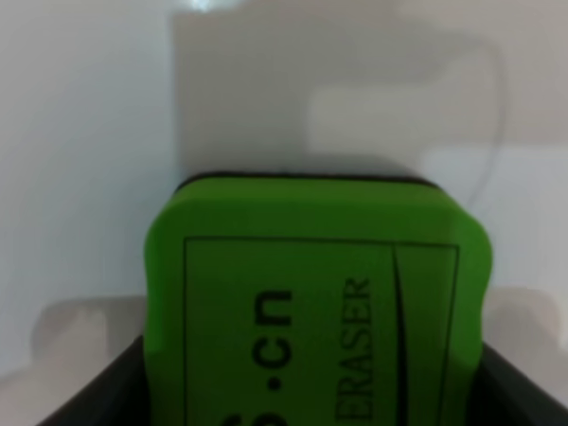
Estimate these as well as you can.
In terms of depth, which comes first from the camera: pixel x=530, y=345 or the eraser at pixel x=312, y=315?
The eraser at pixel x=312, y=315.
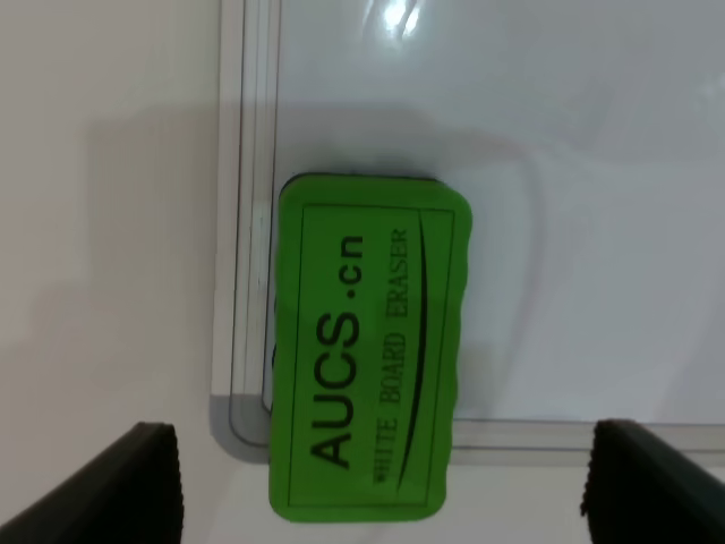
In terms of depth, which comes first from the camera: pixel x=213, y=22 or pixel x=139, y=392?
Pixel x=213, y=22.
